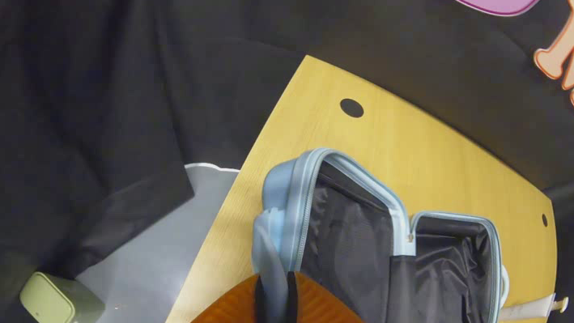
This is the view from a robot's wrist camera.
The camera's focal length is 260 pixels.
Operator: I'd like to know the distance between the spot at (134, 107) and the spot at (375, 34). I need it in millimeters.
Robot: Best guess: 597 mm.
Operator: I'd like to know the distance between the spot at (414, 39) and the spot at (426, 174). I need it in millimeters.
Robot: Best guess: 289 mm.
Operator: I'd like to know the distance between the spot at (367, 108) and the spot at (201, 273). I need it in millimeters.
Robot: Best guess: 381 mm.
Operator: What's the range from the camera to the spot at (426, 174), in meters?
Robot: Roughly 0.380 m from the viewpoint.
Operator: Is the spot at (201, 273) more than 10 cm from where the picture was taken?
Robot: yep
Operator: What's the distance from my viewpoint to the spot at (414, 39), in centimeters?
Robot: I'd estimate 39.8 cm.
